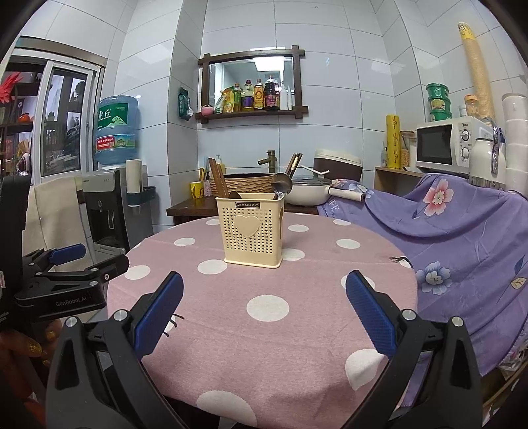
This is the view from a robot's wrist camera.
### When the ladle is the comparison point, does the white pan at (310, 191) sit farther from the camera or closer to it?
farther

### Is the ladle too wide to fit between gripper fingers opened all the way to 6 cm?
no

